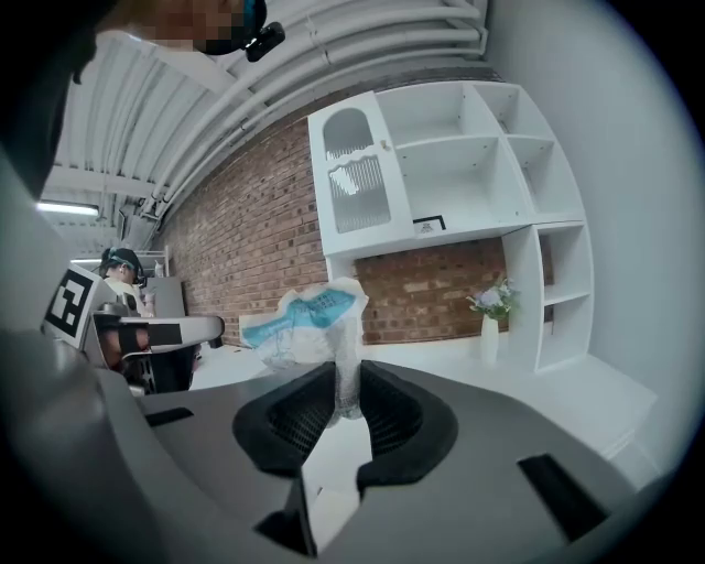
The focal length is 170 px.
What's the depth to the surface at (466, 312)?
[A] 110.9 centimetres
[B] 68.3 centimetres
B

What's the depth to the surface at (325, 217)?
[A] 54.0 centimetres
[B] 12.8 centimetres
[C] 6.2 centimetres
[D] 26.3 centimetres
A

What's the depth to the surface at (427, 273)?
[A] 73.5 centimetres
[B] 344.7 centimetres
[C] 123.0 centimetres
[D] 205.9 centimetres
A

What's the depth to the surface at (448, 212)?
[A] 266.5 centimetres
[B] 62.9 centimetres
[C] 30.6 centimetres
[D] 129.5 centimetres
B

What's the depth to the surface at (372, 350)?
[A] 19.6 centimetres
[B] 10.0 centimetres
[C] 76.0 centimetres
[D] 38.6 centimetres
C

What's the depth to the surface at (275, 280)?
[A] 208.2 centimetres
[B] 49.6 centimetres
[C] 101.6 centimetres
C

